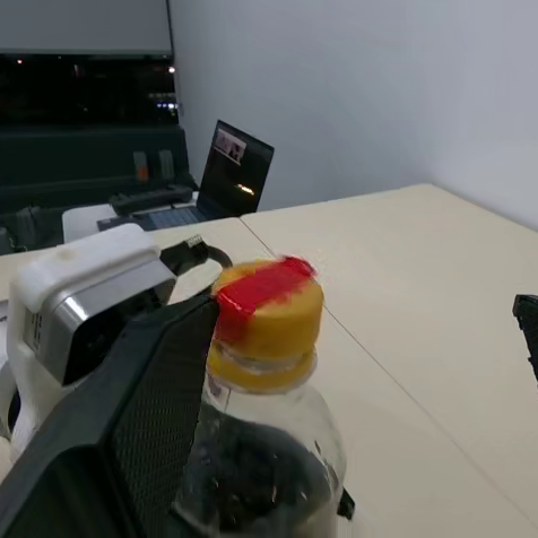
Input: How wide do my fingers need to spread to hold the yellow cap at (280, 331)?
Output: 2.8 centimetres.
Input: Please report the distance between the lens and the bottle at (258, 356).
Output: 10.6 centimetres.
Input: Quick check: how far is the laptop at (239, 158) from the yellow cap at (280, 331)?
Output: 90.8 centimetres.
